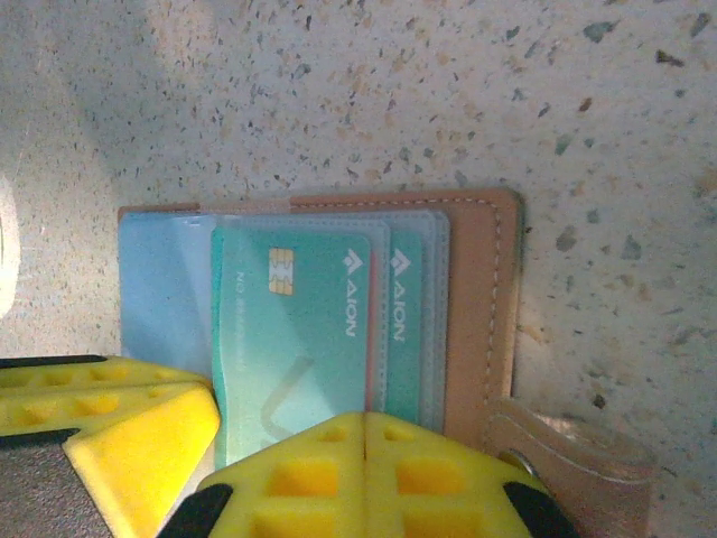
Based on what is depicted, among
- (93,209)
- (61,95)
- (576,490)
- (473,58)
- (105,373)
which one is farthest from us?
(61,95)

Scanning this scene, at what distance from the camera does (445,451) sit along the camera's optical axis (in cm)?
7.2

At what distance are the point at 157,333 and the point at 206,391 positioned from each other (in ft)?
0.129

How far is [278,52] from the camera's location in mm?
121

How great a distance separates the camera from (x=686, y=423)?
0.065 meters

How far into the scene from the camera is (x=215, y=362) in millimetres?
123

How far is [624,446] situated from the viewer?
0.224 ft

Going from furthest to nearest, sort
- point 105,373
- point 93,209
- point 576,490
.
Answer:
point 93,209 → point 105,373 → point 576,490

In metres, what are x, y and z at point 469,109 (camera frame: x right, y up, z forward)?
(0.022, 0.032, 0.086)

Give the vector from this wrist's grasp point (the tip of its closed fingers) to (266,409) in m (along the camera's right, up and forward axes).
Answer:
(-0.026, 0.000, 0.020)

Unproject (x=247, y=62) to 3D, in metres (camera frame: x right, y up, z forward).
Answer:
(-0.034, 0.063, 0.130)

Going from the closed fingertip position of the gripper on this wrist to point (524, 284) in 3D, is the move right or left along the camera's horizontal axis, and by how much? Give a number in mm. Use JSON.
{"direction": "right", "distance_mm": 29}

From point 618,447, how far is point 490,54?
7.2cm

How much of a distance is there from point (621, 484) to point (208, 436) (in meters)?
0.100

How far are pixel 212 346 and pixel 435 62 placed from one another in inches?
3.82

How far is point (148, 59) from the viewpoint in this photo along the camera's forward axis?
16.9 centimetres

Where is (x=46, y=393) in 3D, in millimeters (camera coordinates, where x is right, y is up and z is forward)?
(-79, -30, 110)

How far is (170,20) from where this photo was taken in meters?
0.157

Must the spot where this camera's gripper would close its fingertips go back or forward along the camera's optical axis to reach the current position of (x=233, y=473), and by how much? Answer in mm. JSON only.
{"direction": "back", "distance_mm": 27}

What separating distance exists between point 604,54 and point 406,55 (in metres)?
0.040

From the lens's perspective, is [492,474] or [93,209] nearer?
[492,474]

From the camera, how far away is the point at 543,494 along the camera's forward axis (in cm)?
6.0

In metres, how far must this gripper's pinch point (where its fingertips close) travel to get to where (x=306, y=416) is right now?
0.018

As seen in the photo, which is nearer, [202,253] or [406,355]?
[406,355]

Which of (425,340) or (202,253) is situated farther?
(202,253)

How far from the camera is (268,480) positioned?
0.066m

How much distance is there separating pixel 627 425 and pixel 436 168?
2.27 inches
